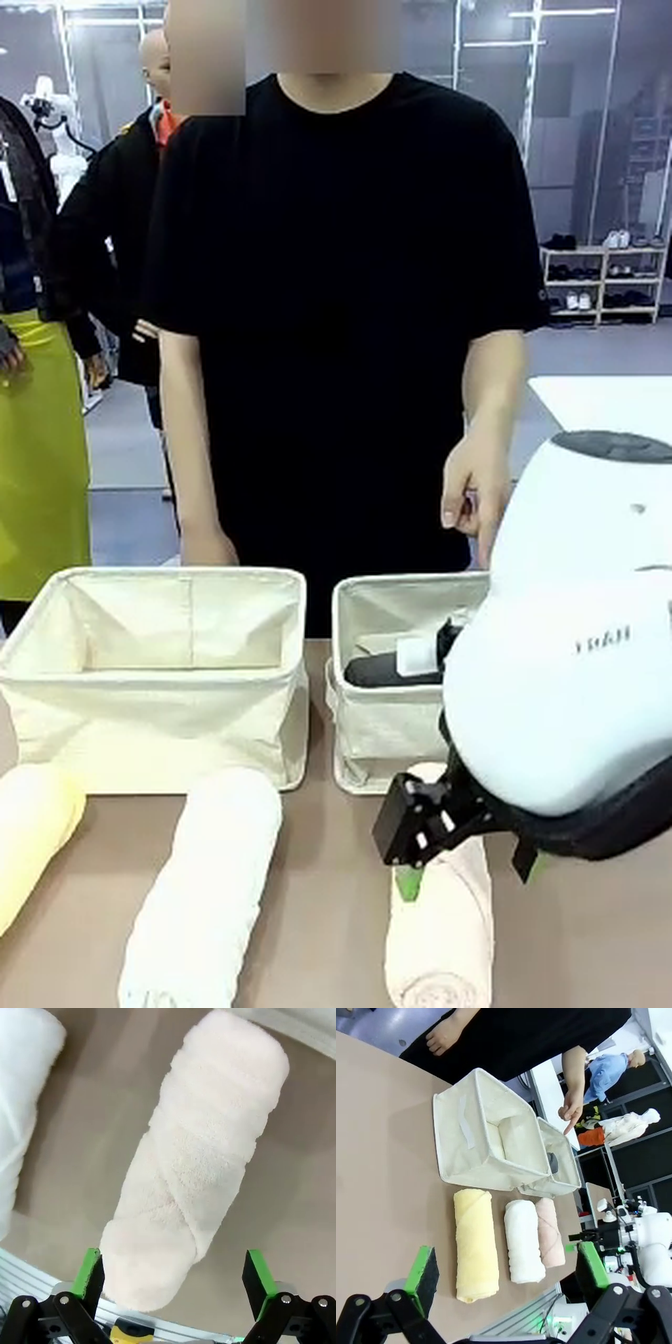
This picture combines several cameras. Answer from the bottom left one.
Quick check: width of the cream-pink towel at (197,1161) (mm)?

71 millimetres.

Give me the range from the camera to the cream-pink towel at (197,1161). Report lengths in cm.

14.1 centimetres.

